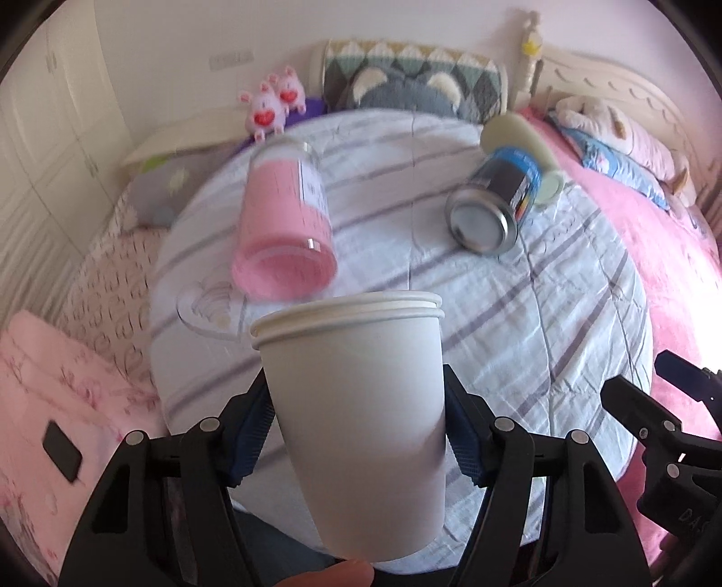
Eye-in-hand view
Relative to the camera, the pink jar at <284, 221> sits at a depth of 6 inches.
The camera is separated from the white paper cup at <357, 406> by 3 inches.
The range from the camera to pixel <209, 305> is 8 inches.
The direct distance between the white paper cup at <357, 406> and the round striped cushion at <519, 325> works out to 6 inches.
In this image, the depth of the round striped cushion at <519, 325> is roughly 7 inches.
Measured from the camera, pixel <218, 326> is 7 inches away.
